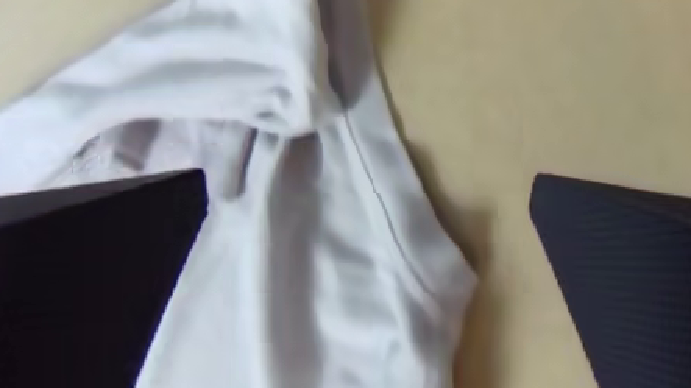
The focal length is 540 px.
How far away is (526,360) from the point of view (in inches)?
8.19

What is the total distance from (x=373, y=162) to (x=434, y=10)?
0.075m

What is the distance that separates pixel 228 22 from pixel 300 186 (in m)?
0.100

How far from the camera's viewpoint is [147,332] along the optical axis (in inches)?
3.54

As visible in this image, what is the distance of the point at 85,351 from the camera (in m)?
0.072

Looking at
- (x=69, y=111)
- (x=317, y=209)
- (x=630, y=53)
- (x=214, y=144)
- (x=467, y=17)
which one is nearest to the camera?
(x=630, y=53)

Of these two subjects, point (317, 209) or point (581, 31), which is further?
point (317, 209)

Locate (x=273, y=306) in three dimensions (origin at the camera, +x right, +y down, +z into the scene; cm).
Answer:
(-3.5, 5.6, 26.0)

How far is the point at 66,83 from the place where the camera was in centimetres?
34.7

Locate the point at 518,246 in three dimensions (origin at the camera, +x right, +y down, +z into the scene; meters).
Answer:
(0.069, 0.024, 0.211)

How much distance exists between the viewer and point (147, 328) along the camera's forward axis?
0.296ft

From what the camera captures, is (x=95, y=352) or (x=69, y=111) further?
(x=69, y=111)

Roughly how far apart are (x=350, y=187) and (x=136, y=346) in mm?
166

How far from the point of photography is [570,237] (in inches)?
3.76

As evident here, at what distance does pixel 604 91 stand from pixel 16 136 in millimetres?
410

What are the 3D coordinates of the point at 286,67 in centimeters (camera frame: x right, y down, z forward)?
(-2.8, -5.9, 24.9)

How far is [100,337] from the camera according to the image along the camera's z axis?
0.248 ft

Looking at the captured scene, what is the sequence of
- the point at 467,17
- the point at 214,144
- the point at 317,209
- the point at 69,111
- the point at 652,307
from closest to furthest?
the point at 652,307, the point at 467,17, the point at 317,209, the point at 214,144, the point at 69,111

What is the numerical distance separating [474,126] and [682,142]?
0.088 metres

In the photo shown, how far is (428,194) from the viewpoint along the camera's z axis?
0.752 feet

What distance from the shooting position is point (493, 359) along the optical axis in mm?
214

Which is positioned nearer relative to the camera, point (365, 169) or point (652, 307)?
point (652, 307)

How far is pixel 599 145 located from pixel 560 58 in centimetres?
4.0
